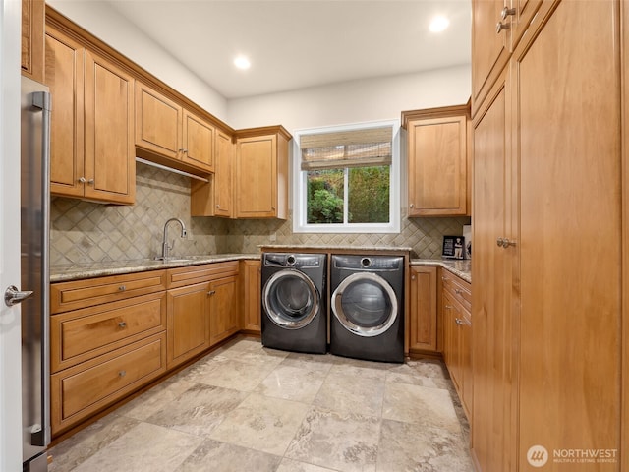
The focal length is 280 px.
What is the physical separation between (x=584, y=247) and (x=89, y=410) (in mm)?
2311

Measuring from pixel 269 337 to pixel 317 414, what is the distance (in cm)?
117

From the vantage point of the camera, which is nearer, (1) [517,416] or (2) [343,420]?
(1) [517,416]

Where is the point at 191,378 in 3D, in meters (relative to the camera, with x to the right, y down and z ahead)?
(-0.99, 1.14, 2.23)

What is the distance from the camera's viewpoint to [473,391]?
52.4 inches

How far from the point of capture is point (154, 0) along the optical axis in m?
2.22

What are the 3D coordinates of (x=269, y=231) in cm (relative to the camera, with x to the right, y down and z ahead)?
(-60, -6, 371)

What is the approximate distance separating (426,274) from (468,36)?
2.28m

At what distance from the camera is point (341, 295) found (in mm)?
2639

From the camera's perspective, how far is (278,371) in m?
2.38

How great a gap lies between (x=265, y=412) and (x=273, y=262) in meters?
1.36

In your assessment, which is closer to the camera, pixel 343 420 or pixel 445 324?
pixel 343 420

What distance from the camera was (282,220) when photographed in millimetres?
3668

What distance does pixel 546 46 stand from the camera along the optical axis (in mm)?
671

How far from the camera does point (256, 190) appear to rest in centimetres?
339

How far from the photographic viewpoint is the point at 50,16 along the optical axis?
1632mm

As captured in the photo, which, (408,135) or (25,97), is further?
(408,135)

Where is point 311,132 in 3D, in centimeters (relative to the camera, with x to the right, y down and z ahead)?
(-4, -132, 355)

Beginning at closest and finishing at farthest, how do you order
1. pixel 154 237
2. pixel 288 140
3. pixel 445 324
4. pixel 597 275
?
pixel 597 275 < pixel 445 324 < pixel 154 237 < pixel 288 140

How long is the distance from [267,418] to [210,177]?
246 centimetres

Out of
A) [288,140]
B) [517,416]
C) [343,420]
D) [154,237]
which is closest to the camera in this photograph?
[517,416]

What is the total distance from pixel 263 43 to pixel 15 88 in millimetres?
2384

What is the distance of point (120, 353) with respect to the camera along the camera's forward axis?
5.86 feet
